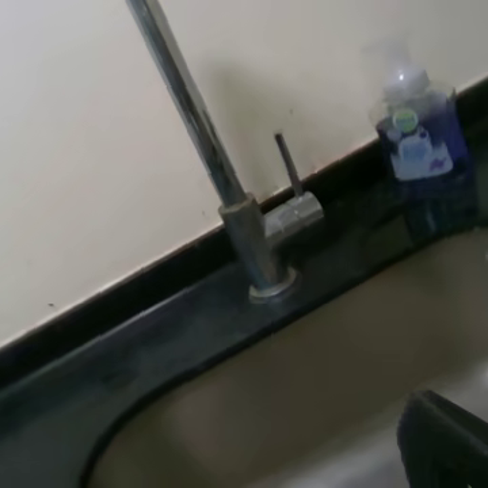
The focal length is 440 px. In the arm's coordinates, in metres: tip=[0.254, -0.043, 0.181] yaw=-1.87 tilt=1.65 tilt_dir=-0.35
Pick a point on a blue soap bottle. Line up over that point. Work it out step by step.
Blue soap bottle: at (420, 141)
Spot straight below the gripper: below the picture
Gap right in the picture ≈ 0.149 m
Gap up in the picture ≈ 0.359 m
Picture right, in the arm's axes = (cos(yaw), sin(yaw)) = (cos(-1.87), sin(-1.87)) = (-0.295, -0.956)
Picture up, in the arm's axes = (-sin(yaw), cos(yaw)) = (0.956, -0.295)
Move = gap right × picture right + gap up × picture up = 0.149 × (-0.295, -0.956) + 0.359 × (0.956, -0.295) = (0.299, -0.248) m
Target = tip + move = (0.254, -0.043) + (0.299, -0.248) = (0.553, -0.291) m
Length of the move = √(0.299² + (-0.248)²) = 0.388 m
Lined up already (within 0.02 m)? 0.388 ≥ 0.02, so no
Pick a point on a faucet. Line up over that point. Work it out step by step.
Faucet: at (214, 151)
Spot straight below the gripper: below the picture
Gap right in the picture ≈ -0.017 m
Gap up in the picture ≈ 0.302 m
Picture right, in the arm's axes = (cos(yaw), sin(yaw)) = (cos(-1.87), sin(-1.87)) = (-0.295, -0.956)
Picture up, in the arm's axes = (-sin(yaw), cos(yaw)) = (0.956, -0.295)
Move = gap right × picture right + gap up × picture up = -0.017 × (-0.295, -0.956) + 0.302 × (0.956, -0.295) = (0.294, -0.073) m
Target = tip + move = (0.254, -0.043) + (0.294, -0.073) = (0.548, -0.116) m
Length of the move = √(0.294² + (-0.073)²) = 0.303 m
Lined up already (within 0.02 m)? 0.303 ≥ 0.02, so no
